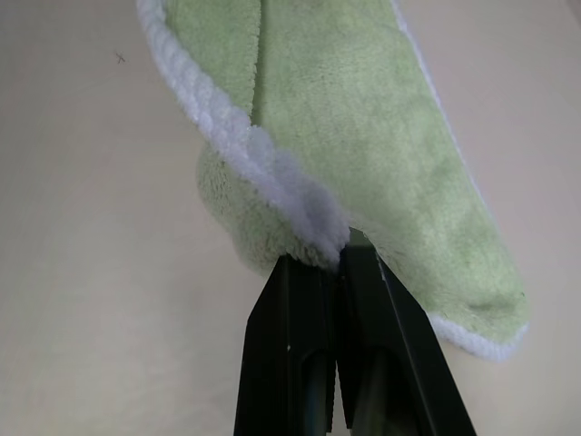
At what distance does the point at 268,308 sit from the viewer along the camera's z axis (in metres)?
0.067

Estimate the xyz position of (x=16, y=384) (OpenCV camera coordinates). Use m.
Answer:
(-0.084, 0.052, 0.110)

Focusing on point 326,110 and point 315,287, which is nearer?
point 315,287

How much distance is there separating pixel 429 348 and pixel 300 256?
0.029 meters

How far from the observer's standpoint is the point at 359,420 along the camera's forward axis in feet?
0.216

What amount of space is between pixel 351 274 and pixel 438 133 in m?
0.161

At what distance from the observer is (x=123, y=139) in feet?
0.482

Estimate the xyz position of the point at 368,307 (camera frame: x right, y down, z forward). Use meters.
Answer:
(0.014, 0.016, 0.064)

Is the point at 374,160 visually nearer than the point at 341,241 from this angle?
No

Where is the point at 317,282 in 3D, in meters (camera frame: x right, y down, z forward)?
(0.006, 0.013, 0.069)

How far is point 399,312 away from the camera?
0.213 feet

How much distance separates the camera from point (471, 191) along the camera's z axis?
19.8 centimetres

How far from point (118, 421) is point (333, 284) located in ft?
0.316

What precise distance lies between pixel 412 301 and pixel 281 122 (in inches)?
3.38

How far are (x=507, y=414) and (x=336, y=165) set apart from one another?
0.488 ft

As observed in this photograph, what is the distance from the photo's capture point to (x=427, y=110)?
0.203 metres

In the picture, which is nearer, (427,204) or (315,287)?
(315,287)

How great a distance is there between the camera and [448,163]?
0.634 feet

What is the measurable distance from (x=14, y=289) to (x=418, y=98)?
8.10 inches

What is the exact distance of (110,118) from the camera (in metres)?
0.149

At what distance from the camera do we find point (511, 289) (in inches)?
7.24
